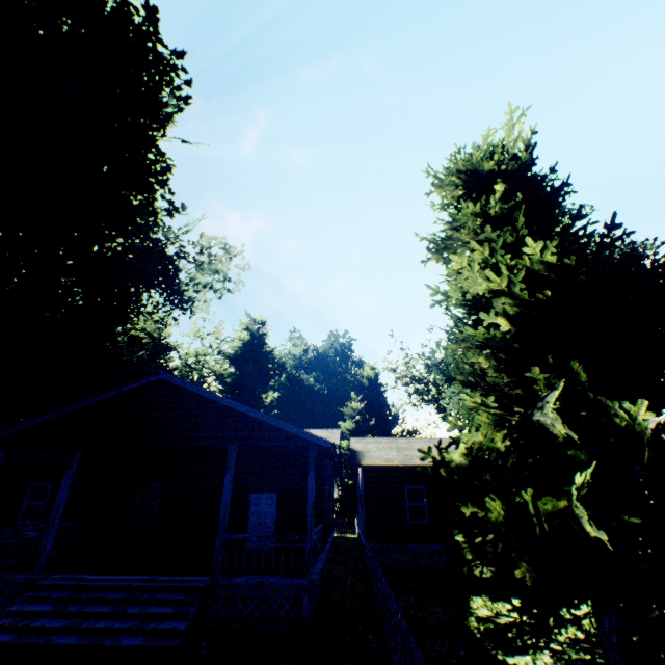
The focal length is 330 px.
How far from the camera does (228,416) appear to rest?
10805mm

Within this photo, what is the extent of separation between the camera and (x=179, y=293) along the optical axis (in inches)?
1021

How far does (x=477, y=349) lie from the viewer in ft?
27.0

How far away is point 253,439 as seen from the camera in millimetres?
10453

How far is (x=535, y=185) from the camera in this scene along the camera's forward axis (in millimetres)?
8188

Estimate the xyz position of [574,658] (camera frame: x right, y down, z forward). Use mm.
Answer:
(4984, 6720, 6859)

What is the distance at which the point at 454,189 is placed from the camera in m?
10.2

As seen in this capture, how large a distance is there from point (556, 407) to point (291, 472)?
37.7 feet

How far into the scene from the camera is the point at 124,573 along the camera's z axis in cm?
984

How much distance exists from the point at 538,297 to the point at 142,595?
11601mm

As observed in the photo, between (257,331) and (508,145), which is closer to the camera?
(508,145)

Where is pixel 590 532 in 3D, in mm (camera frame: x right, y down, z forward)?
(3549, 2749, 4570)

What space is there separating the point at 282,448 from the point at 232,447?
1660mm

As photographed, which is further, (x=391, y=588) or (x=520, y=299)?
(x=391, y=588)

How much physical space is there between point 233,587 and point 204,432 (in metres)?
4.25

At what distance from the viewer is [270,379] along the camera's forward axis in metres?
41.7

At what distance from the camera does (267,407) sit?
38625 mm

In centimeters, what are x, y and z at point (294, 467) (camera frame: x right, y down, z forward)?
(-168, 595, 1471)

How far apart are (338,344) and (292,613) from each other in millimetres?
66710

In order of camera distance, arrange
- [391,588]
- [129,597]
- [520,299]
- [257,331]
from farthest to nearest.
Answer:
1. [257,331]
2. [391,588]
3. [129,597]
4. [520,299]

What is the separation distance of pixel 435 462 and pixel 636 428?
3.49 metres

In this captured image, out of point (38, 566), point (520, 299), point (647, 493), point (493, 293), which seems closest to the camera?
point (647, 493)

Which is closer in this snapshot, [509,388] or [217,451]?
[509,388]
